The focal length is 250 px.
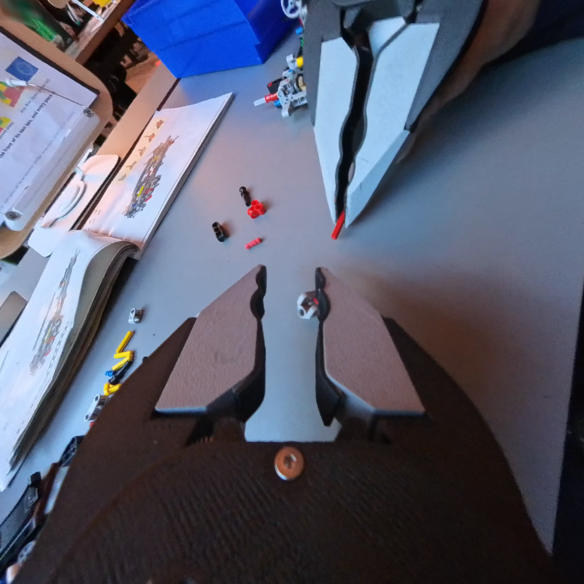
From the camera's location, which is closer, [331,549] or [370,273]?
[331,549]

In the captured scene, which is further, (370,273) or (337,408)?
(370,273)

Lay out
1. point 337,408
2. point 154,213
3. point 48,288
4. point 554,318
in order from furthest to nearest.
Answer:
point 48,288
point 154,213
point 554,318
point 337,408

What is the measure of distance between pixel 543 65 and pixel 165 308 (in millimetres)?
348

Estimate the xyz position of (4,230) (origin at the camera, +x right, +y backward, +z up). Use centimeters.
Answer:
(-38.8, -33.1, 8.4)

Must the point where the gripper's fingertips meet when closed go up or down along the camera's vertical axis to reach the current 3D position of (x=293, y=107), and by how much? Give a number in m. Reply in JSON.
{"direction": "up", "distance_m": 0.179}

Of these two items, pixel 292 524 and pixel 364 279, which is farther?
pixel 364 279

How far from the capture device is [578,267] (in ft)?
0.389

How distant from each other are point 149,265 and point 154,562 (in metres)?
0.289

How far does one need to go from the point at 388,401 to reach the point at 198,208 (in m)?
0.282

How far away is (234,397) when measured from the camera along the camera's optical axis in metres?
0.067

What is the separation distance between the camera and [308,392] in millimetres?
151

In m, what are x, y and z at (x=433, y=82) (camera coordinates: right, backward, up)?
(0.068, -0.117, 0.100)

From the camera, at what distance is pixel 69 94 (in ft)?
1.229

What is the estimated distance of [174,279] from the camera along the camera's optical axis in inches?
9.85

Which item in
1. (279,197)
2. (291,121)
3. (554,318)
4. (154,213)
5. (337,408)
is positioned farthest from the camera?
(154,213)

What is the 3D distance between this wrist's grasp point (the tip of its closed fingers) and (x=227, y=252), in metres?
0.103

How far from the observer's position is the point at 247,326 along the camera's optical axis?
0.296 ft

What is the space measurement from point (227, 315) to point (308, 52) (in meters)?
0.165

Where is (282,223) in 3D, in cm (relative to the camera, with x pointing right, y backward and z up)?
(-0.8, -21.6, 6.0)

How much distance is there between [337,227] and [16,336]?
1.508ft

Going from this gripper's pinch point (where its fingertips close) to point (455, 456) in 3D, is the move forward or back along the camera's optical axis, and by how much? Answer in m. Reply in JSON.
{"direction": "back", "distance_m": 0.098}

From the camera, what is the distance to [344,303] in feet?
0.334

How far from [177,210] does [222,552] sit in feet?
1.058

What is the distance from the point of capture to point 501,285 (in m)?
0.130

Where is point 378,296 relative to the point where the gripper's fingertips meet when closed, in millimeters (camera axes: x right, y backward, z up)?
(55, -3, -18)

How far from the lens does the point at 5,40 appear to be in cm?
34.4
